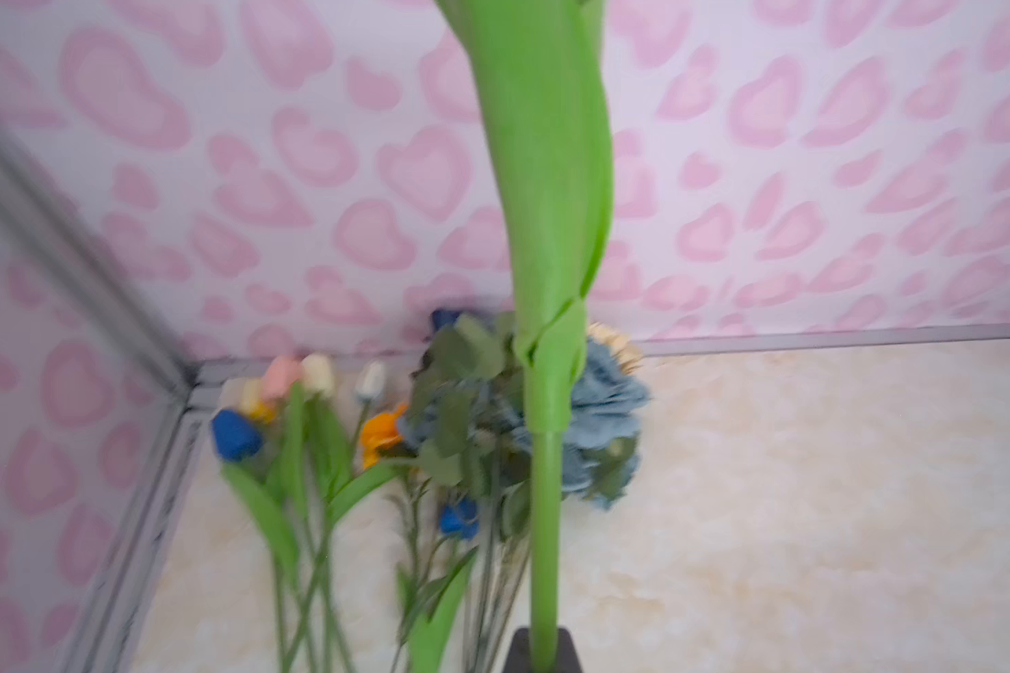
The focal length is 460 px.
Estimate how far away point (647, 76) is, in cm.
33.3
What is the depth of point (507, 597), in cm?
37.5
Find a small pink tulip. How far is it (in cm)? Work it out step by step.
Position in the image: (284, 373)
Endpoints: (263, 398), (296, 359)
Apparent size = sqrt((296 - 263)^2 + (398 - 359)^2) = 51 px
Real size ≈ 4.4 cm
Distance from the camera = focal length * real size / apparent size = 460 * 4.4 / 51 = 39.7 cm
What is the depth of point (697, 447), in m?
0.459
